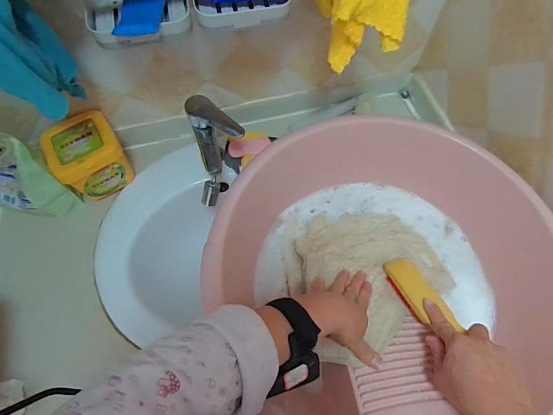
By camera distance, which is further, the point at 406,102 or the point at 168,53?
the point at 406,102

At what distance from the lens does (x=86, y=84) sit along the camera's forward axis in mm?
594

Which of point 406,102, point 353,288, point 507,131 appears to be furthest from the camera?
point 406,102

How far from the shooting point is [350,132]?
1.851 feet

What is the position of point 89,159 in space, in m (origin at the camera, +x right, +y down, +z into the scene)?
(-0.318, -0.081, 0.602)

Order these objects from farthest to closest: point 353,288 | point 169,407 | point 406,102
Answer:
point 406,102, point 353,288, point 169,407

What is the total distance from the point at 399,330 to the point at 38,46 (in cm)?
58.2

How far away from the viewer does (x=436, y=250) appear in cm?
58.9

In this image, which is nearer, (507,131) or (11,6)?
(11,6)

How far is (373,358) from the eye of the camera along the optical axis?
430 millimetres

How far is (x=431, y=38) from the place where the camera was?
695 mm

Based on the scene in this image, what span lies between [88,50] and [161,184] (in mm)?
249

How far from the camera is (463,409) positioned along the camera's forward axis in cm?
35.1

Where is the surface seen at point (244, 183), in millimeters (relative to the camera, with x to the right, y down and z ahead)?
(-44, -33, 490)

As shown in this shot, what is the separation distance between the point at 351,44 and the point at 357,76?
0.910ft

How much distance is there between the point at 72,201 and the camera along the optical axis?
2.213 feet

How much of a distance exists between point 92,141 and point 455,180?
0.62 m

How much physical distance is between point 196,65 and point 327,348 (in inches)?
20.29

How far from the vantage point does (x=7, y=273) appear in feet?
2.07

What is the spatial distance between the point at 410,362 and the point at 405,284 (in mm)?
105

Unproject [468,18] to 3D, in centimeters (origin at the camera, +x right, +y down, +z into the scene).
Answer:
(31.6, -31.0, 58.6)

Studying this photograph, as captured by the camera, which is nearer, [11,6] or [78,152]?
[11,6]

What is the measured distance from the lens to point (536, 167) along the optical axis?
0.53 metres
